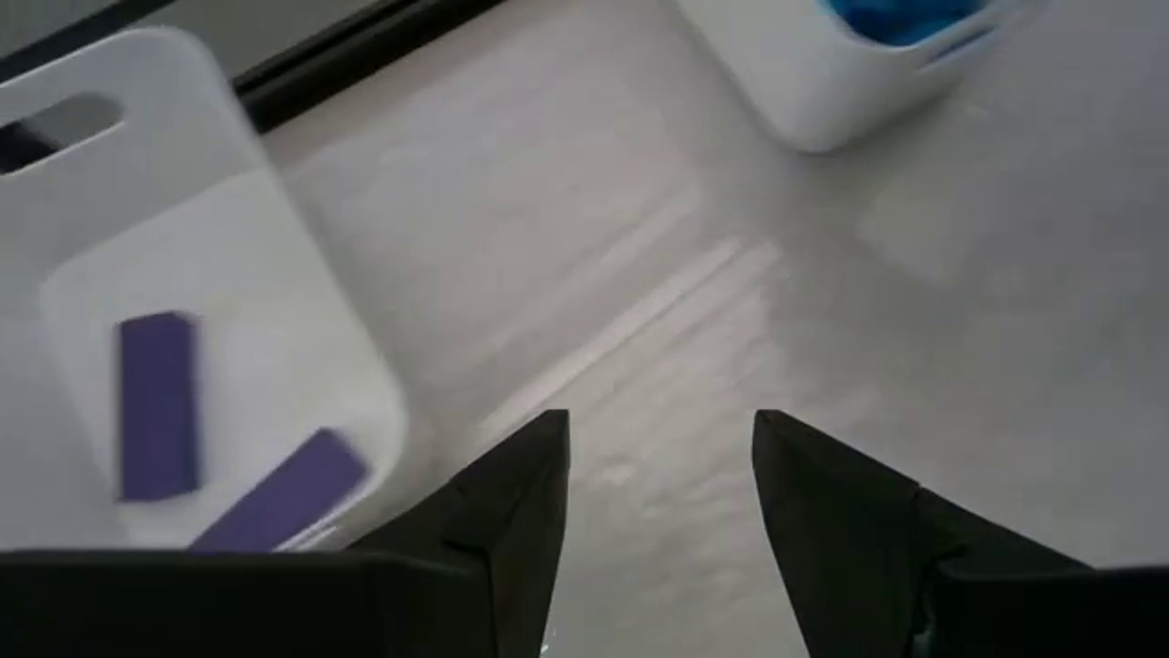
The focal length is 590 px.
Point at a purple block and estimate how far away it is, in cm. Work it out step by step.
Location: (318, 476)
Opposite edges: (259, 485), (299, 530)
Size in the image = sqrt((299 - 259)^2 + (530 - 485)^2) = 60 px
True size ≈ 2.6 cm
Depth = focal length * true size / size in the image = 590 * 2.6 / 60 = 25.6 cm
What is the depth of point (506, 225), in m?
0.288
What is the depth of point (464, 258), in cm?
28.3
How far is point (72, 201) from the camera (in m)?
0.254
